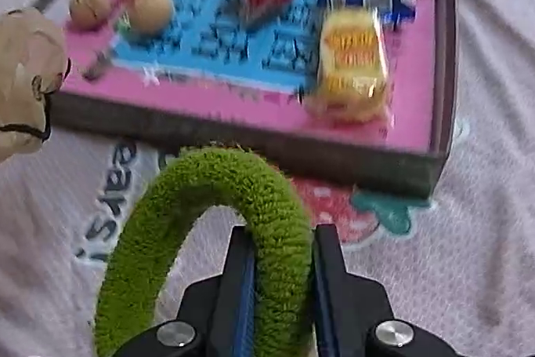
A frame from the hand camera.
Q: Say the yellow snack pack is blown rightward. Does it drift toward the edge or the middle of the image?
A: The edge
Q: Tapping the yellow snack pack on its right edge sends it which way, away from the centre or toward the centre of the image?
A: Toward the centre
